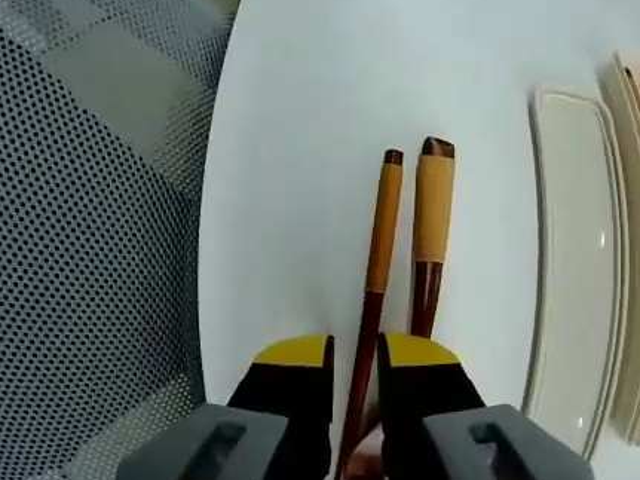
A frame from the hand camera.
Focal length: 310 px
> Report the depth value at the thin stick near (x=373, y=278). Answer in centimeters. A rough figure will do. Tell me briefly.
Maybe 13 cm.
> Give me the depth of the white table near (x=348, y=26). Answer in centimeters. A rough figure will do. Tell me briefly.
The camera is 15 cm from the white table near (x=348, y=26).
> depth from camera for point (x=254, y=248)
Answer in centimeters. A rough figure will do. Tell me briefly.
It's roughly 14 cm from the lens.
